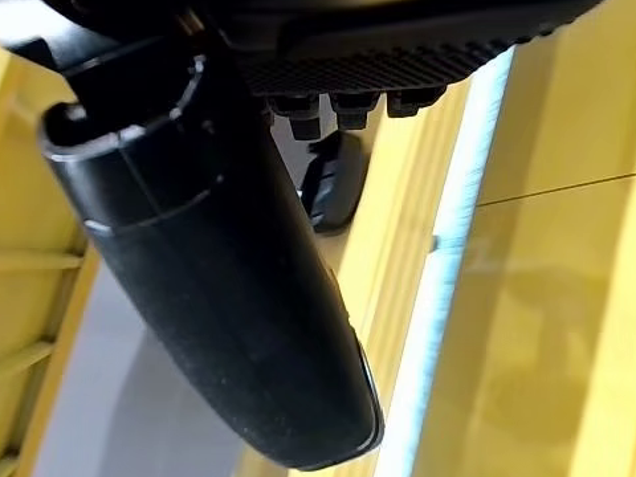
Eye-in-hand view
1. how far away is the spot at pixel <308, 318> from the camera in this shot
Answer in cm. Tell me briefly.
Depth: 6.6 centimeters.
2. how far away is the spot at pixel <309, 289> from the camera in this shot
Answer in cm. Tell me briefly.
6.5 centimeters.
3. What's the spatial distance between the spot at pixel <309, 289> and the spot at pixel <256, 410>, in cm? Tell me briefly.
Best guess: 2.7 centimeters.
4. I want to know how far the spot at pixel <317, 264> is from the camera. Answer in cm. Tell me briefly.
Roughly 6.8 centimeters.
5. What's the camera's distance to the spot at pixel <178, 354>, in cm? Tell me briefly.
6.6 centimeters.
